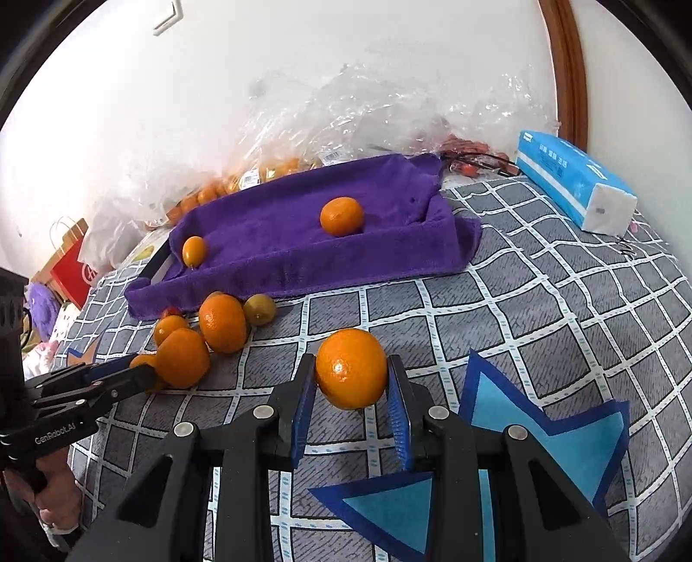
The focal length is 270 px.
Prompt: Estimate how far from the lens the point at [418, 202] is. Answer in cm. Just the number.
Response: 22.3

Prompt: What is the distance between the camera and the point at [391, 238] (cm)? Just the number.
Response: 17.9

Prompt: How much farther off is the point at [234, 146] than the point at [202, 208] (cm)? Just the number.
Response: 6.1

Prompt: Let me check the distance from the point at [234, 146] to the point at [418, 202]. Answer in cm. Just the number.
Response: 39.4

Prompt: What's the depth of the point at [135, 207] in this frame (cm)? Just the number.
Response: 33.8

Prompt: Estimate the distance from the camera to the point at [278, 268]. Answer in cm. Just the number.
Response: 19.2

